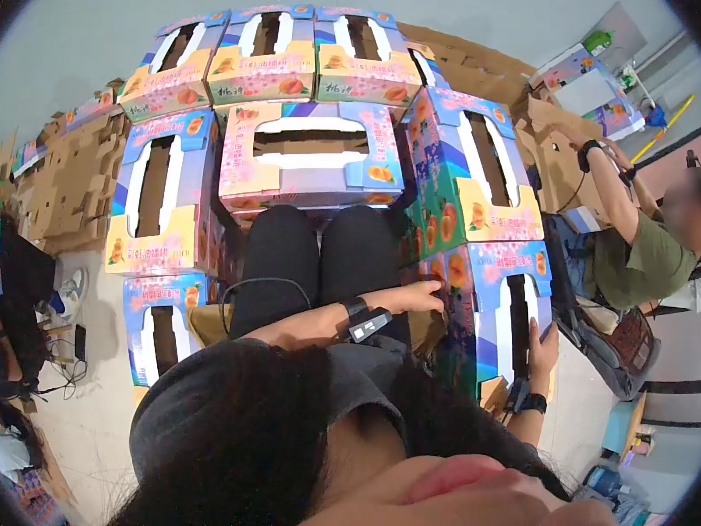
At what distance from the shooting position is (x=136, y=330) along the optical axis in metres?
0.475

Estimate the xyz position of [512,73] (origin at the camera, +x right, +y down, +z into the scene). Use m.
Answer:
(0.928, -1.076, 1.032)

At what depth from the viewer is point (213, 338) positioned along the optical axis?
445 mm

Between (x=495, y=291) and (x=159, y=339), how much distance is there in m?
0.853

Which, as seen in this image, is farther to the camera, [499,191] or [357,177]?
[499,191]

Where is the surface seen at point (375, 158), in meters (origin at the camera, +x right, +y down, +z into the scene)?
(0.056, -0.231, 0.563)

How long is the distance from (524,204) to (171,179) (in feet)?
2.622

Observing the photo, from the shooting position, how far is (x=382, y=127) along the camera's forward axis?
0.581 metres

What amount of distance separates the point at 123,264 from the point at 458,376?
746mm

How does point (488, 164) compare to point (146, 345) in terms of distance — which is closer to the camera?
point (146, 345)

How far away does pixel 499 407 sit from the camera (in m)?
0.401

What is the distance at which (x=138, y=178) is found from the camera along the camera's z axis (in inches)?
17.89

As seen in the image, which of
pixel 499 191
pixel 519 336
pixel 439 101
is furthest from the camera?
pixel 499 191

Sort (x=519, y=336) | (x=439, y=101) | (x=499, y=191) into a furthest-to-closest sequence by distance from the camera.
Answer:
(x=499, y=191), (x=439, y=101), (x=519, y=336)

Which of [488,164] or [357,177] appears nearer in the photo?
[357,177]

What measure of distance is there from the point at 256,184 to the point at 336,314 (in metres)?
0.304

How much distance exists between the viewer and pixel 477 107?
1.763 feet

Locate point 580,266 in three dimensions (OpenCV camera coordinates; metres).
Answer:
(0.708, 0.013, 0.599)

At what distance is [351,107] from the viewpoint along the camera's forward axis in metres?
0.575

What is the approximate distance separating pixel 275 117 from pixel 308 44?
0.703 ft

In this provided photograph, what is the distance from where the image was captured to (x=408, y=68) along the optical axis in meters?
0.525

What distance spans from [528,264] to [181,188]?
2.509ft

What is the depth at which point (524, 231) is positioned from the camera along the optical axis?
1.646 feet
